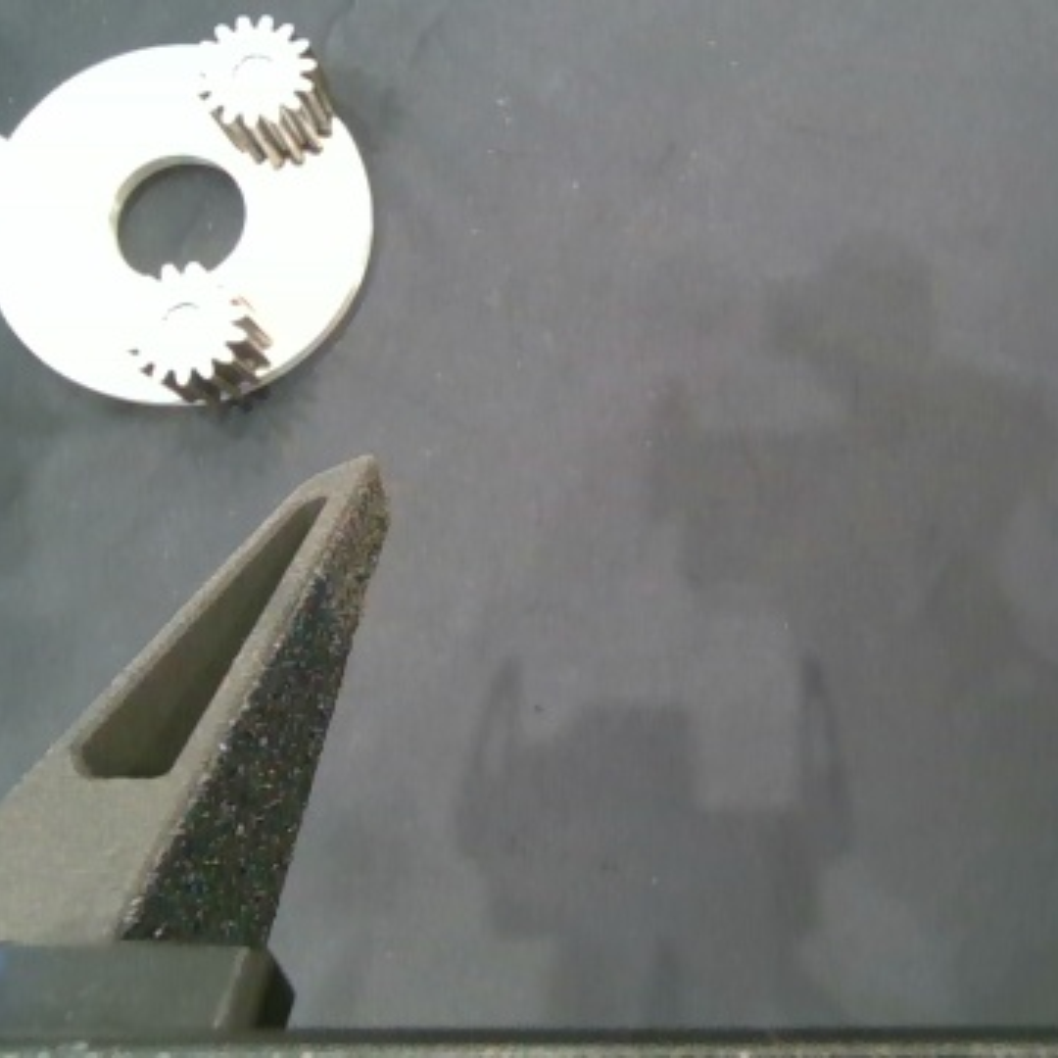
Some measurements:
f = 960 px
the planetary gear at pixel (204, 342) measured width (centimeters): 4.2
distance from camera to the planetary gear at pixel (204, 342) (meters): 0.322
